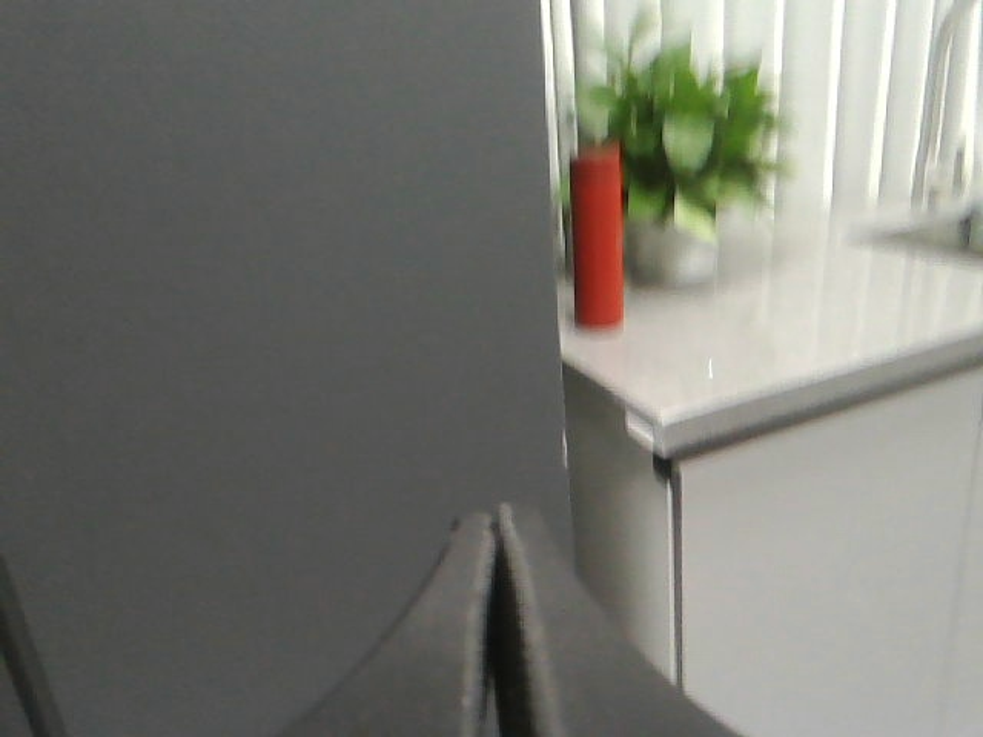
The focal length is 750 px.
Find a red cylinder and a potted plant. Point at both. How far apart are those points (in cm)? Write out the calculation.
Red cylinder: pixel (595, 169), depth ≈ 98.3 cm
Potted plant: pixel (695, 131), depth ≈ 106.3 cm
Difference in the image plane ≈ 16.7 cm
Depth difference = 106.3 - 98.3 = 8.0 cm
Distance = sqrt(difference in the image plane^2 + depth difference^2) = sqrt(16.7^2 + 8.0^2) = 18.5 cm
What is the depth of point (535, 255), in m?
0.588
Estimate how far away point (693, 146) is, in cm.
106.5
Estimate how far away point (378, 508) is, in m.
0.588
